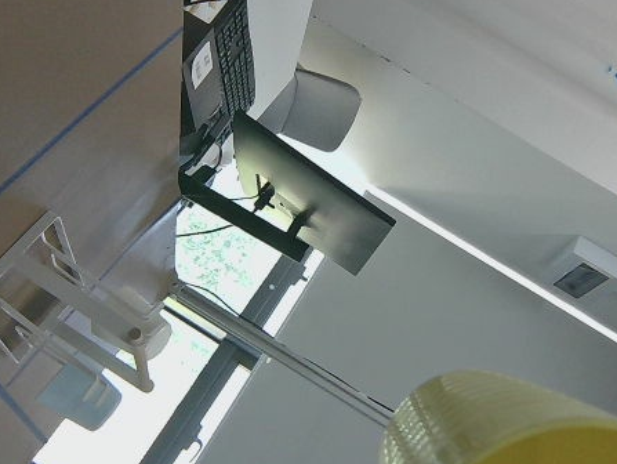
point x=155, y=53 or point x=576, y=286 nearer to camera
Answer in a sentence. Pretty sure it's point x=155, y=53.
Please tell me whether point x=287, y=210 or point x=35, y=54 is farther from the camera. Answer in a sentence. The farther one is point x=287, y=210.
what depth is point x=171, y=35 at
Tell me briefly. 2.5 feet from the camera.
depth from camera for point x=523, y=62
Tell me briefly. Close to 7.9 feet.
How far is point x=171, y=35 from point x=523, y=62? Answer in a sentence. That's roughly 6.5 feet.
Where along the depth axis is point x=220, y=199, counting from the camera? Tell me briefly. 4.1 feet, roughly.
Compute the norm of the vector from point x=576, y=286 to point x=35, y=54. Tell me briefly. Close to 8.3 feet.
